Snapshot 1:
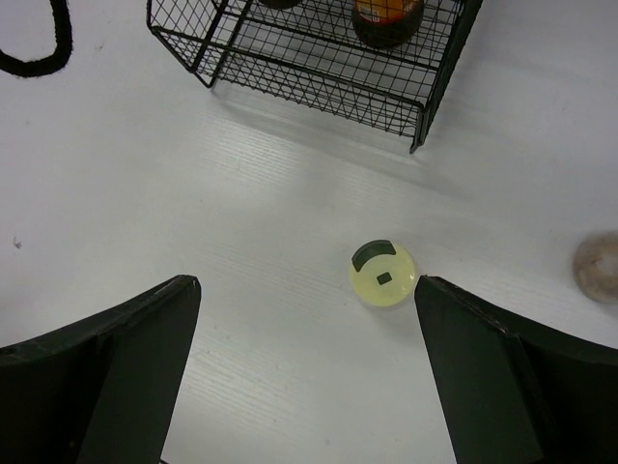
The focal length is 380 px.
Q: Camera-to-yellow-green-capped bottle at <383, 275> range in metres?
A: 0.265 m
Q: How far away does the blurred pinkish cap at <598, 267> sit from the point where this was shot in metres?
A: 0.325 m
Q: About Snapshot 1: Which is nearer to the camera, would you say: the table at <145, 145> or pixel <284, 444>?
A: pixel <284, 444>
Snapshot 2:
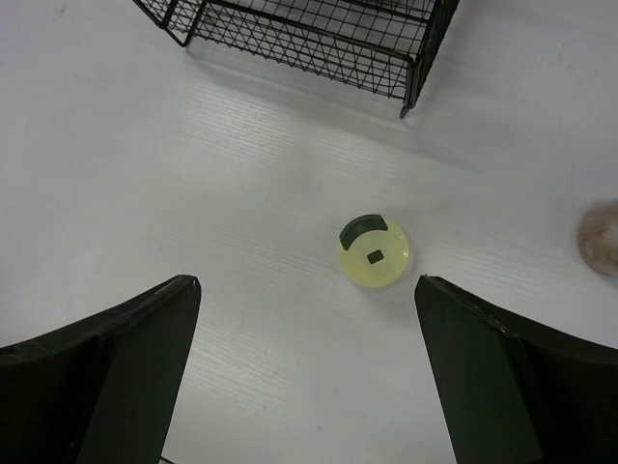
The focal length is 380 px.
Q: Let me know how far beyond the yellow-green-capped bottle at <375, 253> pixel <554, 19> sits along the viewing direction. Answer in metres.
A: 0.088 m
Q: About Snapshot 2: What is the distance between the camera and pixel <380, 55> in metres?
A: 0.358 m
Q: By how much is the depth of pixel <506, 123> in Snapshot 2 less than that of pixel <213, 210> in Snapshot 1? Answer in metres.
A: 0.090 m
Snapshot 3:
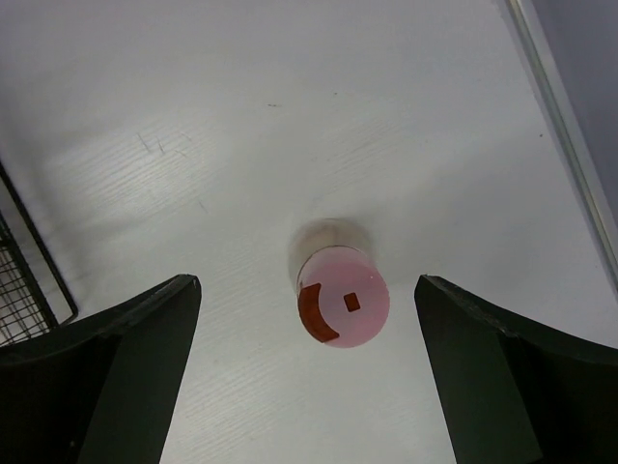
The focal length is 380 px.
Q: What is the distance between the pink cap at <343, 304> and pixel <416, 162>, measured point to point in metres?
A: 0.149 m
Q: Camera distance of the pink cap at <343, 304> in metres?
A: 0.193 m
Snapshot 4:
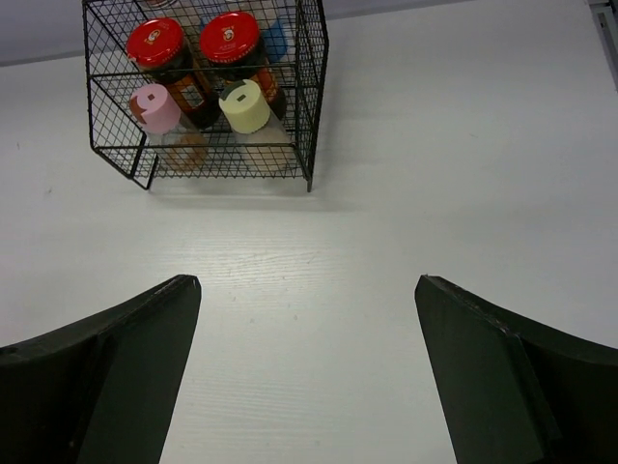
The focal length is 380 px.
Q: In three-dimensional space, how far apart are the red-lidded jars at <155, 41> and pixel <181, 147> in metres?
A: 0.118 m
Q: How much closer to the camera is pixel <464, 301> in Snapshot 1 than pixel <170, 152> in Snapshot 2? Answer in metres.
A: 0.289 m
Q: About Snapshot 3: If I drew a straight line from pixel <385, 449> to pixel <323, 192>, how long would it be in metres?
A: 0.226 m
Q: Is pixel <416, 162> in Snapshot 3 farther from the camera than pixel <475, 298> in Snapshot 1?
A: yes
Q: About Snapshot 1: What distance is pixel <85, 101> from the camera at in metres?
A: 0.483 m
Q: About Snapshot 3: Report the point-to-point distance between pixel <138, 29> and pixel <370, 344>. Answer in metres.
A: 0.300 m
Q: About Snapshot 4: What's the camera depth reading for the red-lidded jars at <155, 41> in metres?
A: 0.415 m
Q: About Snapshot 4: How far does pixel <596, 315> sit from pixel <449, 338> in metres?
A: 0.374 m
